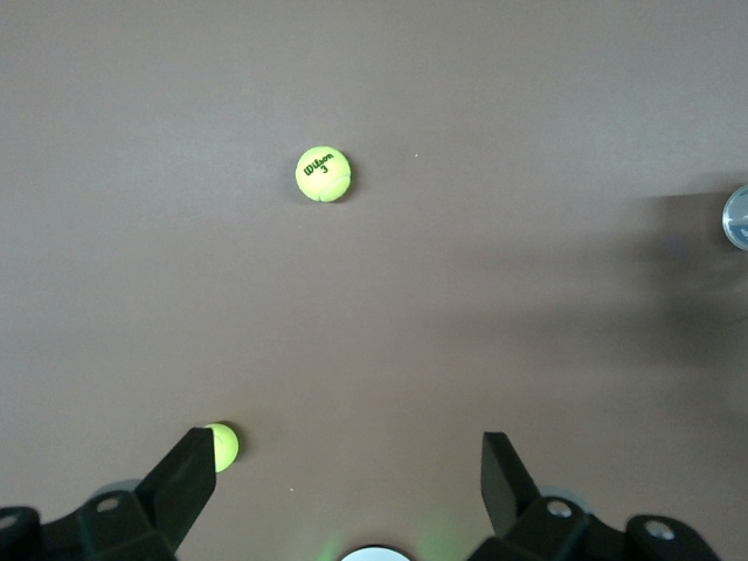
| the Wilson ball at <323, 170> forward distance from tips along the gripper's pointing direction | 16 inches. |
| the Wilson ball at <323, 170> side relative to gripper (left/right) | Left. |
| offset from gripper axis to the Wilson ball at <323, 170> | 2 inches to the left; 7 inches up. |
